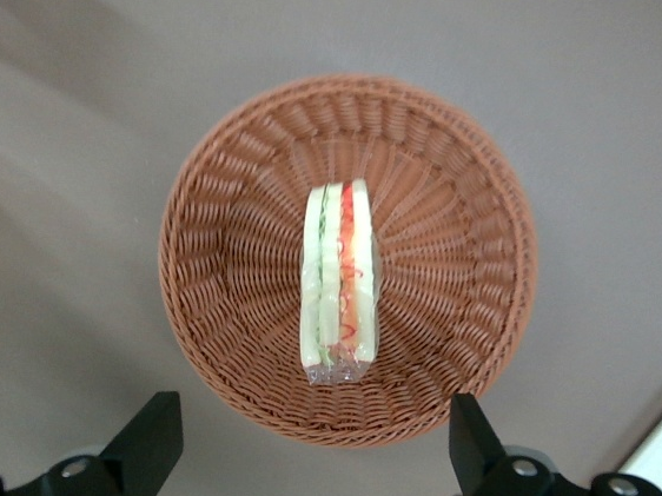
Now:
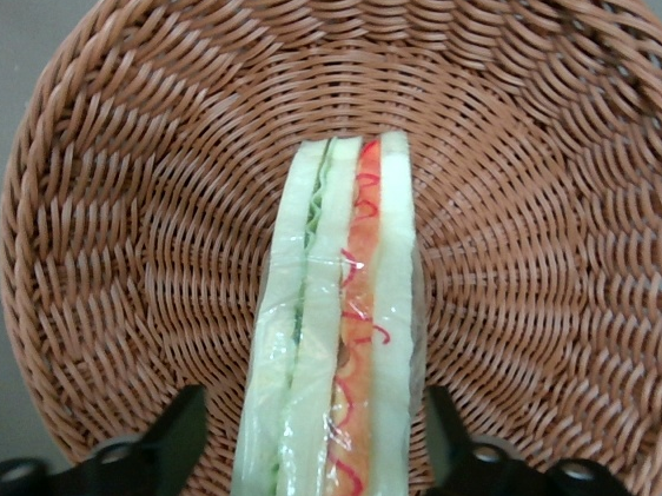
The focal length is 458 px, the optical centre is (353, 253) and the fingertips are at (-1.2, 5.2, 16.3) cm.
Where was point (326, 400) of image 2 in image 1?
[336, 300]
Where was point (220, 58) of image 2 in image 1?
[265, 148]
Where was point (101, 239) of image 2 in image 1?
[205, 252]
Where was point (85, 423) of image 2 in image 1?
[206, 352]
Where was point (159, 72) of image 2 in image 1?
[235, 160]
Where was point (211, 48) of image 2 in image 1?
[260, 145]
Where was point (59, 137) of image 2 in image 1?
[189, 198]
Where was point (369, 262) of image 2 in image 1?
[350, 242]
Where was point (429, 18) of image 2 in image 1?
[371, 119]
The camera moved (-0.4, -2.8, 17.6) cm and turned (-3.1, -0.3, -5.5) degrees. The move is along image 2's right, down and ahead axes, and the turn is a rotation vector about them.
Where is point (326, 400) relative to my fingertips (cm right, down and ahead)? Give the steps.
In image 1: (336, 300)
Lens distortion: small
Without the rotation = (336, 300) rotated by (3.1, 0.3, 5.5) degrees = (335, 273)
Shift in y = 273 - 400 = -127 px
Pixels from centre = 273 - 253 = 20 px
Depth = (focal length · move down - pixels from centre · move ahead) / shift = (458 · (-2.8) - 20 · 17.6) / (-127) = (-1282.4 - 352) / (-127) = -1634.4 / (-127) = 12.9 cm
Right of the camera = (x - centre x) · depth / focal length = (326 - 353) · 12.9 / 458 = -0.8 cm
Down from the camera = (y - centre y) · depth / focal length = (400 - 253) · 12.9 / 458 = 4.1 cm
From the fingertips = (right, down, depth) - fingertips = (-0.8, 4.1, 12.9) - (-1.2, 5.2, 16.3) = (0.4, -1.1, -3.4) cm
Between the fingers? maybe
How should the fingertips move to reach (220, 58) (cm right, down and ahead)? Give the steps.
In image 1: (265, 148)
Lens distortion: small
Without the rotation = (265, 148) rotated by (3.1, 0.3, 5.5) degrees = (278, 114)
Shift in x = 278 - 220 = 58 px
Pixels from centre = 278 - 353 = -75 px
Depth = (focal length · move right - pixels from centre · move ahead) / shift = (458 · (-0.4) - (-75) · 17.6) / 58 = (-183.2 - (-1320)) / 58 = 1136.8 / 58 = 19.6 cm
Right of the camera = (x - centre x) · depth / focal length = (220 - 353) · 19.6 / 458 = -5.7 cm
Down from the camera = (y - centre y) · depth / focal length = (58 - 253) · 19.6 / 458 = -8.3 cm
From the fingertips = (right, down, depth) - fingertips = (-5.7, -8.3, 19.6) - (-1.2, 5.2, 16.3) = (-4.5, -13.5, 3.3) cm
Between the fingers? no
